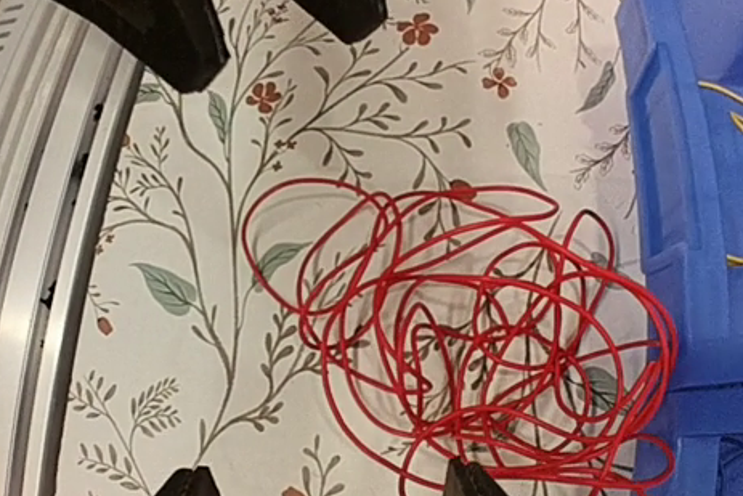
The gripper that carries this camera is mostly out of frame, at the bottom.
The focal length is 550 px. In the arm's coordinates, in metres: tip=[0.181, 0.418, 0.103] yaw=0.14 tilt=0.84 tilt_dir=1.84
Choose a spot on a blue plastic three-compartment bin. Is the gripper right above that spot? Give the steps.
Blue plastic three-compartment bin: at (727, 5)
Where the gripper would land: (361, 458)
Gap right in the image: about 0.156 m
Gap up in the image: about 0.144 m
Image right, in the arm's axes = (cos(yaw), sin(yaw)) = (cos(0.14), sin(0.14)) = (0.990, 0.140)
Image up, in the arm's axes = (-sin(yaw), cos(yaw)) = (-0.140, 0.990)
Move = gap right * image right + gap up * image up = 0.156 * (0.990, 0.140) + 0.144 * (-0.140, 0.990) = (0.134, 0.164) m
Target = tip + move = (0.181, 0.418) + (0.134, 0.164) = (0.315, 0.582) m
Distance to move = sqrt(0.134^2 + 0.164^2) = 0.212 m
Lined up (within 0.02 m)? 0.212 >= 0.02, so no
